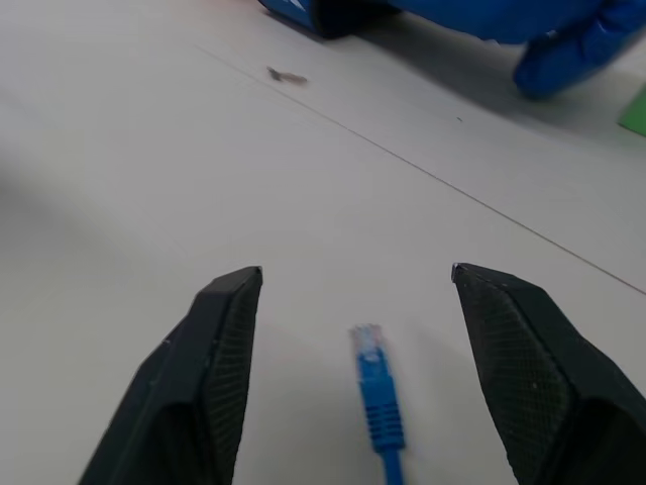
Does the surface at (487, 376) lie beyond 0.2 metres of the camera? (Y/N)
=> N.
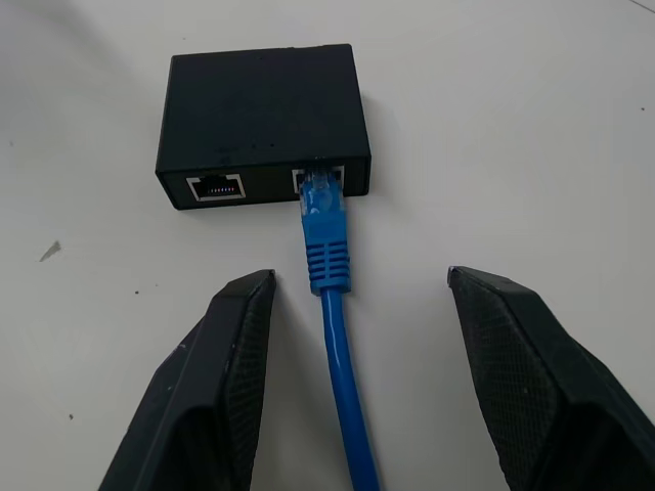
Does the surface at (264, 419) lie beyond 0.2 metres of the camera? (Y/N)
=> N.
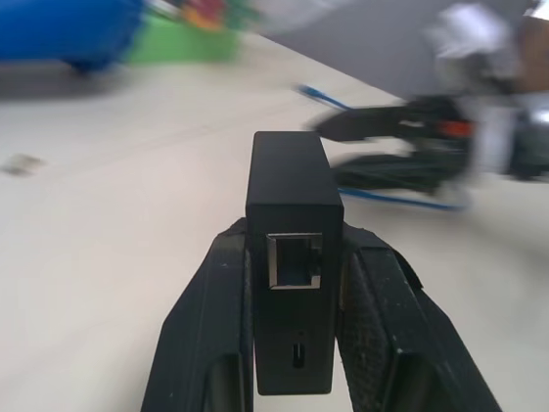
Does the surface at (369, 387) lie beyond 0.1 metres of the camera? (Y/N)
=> N.
